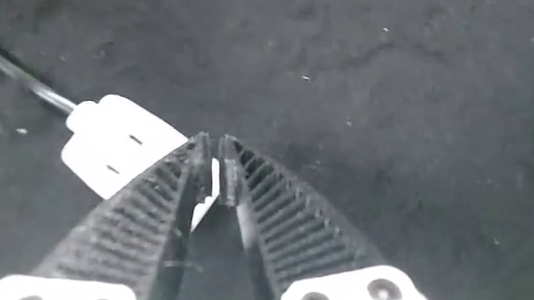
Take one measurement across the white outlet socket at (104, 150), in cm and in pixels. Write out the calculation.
True size ~ 3.1 cm
Edge pixels: (79, 176), (144, 110)
Apparent size = sqrt((144 - 79)**2 + (176 - 110)**2) = 93 px
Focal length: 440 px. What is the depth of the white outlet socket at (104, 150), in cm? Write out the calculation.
Depth = focal length * true size / apparent size = 440 * 3.1 / 93 = 14.7 cm
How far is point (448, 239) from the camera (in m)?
0.155
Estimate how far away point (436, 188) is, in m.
0.157
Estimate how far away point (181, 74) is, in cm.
16.4
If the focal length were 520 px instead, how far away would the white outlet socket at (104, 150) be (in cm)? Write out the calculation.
Depth = focal length * true size / apparent size = 520 * 3.1 / 93 = 17.3 cm
